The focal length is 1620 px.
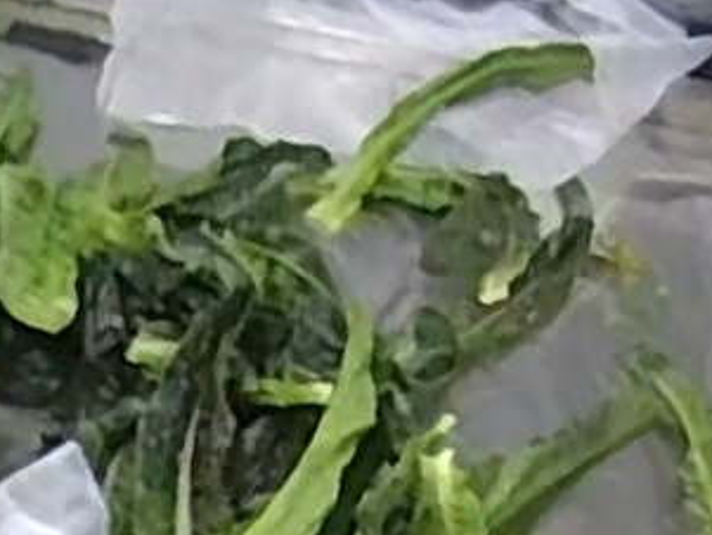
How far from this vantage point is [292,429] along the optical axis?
2.020ft

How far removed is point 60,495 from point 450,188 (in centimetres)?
31.3

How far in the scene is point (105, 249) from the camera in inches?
26.91

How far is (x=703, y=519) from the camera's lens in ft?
1.994

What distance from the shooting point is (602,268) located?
2.339 feet

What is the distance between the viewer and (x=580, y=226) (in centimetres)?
72.7

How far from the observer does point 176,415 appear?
60.4 cm

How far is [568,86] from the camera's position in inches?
29.88

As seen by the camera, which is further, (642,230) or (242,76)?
(242,76)

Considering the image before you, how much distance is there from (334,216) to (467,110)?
0.086 m

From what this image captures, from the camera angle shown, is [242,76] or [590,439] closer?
[590,439]

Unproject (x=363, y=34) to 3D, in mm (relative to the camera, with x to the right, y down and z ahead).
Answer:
(3, -116, 802)

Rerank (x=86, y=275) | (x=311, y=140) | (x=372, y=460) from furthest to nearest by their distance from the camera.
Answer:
(x=311, y=140), (x=86, y=275), (x=372, y=460)

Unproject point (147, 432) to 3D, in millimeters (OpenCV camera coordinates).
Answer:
(-75, 60, 602)

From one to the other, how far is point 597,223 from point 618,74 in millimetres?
83

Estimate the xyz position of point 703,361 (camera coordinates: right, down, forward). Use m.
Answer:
(0.147, 0.040, 0.676)

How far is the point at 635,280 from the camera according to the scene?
699mm

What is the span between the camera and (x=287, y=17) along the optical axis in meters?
0.805

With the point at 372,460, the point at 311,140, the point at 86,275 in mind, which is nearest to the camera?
the point at 372,460

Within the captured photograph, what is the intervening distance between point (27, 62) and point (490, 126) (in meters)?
0.245

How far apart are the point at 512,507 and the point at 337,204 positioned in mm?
179

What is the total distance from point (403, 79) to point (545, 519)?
270 millimetres

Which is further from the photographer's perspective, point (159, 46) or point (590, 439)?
point (159, 46)
